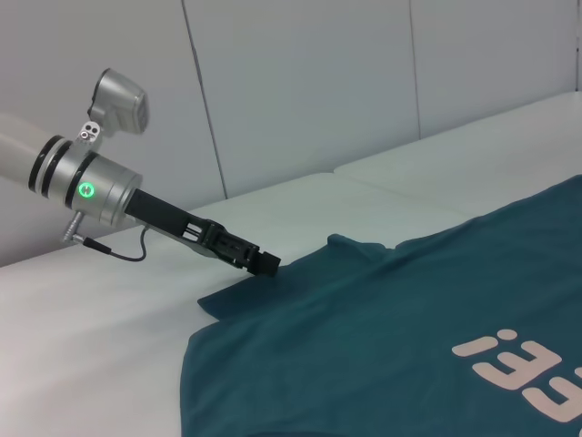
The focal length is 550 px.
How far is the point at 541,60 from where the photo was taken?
1.107 metres

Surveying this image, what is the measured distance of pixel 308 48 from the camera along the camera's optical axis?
891 millimetres

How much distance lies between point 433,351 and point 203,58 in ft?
1.918

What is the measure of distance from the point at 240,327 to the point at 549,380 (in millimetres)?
244

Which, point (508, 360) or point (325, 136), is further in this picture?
point (325, 136)

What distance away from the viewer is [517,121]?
101.3 centimetres

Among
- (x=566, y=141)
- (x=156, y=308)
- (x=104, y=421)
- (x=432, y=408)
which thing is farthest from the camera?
(x=566, y=141)

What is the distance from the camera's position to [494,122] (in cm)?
104.5

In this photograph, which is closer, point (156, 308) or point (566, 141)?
point (156, 308)

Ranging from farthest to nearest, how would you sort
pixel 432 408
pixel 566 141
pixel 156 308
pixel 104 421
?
pixel 566 141 > pixel 156 308 > pixel 104 421 > pixel 432 408

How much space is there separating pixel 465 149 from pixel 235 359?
61.3 cm

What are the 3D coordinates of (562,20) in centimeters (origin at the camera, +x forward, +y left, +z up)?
(110.3, -52.8, 39.7)

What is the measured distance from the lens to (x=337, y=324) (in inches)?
18.15

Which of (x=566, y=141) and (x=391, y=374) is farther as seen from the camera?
(x=566, y=141)

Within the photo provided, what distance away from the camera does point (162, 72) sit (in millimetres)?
798

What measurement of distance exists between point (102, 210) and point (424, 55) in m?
0.721

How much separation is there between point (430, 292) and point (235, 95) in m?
0.500

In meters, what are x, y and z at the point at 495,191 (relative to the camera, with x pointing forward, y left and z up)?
(0.702, -0.252, 0.037)

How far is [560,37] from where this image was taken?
3.649 ft

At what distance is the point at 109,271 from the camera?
673 mm

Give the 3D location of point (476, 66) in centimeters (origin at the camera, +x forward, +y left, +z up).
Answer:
(104.6, -34.0, 29.0)

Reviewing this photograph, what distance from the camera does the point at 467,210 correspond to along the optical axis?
2.164 ft

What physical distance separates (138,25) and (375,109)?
419mm
